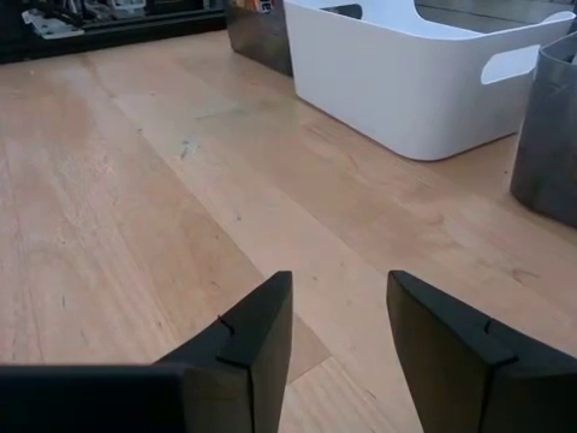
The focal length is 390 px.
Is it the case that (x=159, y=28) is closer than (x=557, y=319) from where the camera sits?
No

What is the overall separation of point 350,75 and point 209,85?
0.179 metres

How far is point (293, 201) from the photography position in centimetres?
23.4

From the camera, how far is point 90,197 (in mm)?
245

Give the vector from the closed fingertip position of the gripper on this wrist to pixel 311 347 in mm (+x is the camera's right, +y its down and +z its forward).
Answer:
(-5, 32, 44)

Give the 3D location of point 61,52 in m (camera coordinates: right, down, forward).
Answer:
(-0.300, -0.218, 0.522)

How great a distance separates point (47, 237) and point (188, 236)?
0.077 metres

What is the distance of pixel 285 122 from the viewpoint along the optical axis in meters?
0.327

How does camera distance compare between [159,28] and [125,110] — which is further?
[159,28]

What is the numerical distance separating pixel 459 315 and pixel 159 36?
62.4 cm

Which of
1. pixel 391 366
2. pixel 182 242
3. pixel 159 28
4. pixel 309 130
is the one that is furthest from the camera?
pixel 159 28

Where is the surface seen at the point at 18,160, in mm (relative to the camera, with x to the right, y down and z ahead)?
(-197, -41, 288)

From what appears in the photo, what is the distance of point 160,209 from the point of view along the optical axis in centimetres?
23.2

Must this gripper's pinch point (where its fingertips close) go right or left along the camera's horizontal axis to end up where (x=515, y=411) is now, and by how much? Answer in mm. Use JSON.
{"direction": "right", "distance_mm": 17}

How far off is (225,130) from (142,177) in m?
0.084

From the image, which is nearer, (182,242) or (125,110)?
(182,242)

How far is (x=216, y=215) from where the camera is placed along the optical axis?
0.739ft

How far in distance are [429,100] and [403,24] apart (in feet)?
0.636

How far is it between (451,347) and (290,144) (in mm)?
240

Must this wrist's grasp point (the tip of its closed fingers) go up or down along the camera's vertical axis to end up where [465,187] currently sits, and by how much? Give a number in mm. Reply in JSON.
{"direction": "up", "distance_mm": 38}

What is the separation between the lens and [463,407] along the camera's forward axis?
0.065 m

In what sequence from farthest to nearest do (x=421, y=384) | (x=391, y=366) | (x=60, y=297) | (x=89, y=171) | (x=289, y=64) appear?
(x=289, y=64)
(x=89, y=171)
(x=60, y=297)
(x=391, y=366)
(x=421, y=384)

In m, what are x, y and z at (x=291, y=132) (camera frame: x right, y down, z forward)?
(0.003, -0.067, 0.312)

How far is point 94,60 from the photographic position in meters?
0.501

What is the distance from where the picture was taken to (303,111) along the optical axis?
13.59 inches

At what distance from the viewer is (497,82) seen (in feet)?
0.782

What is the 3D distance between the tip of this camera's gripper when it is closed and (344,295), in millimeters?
67
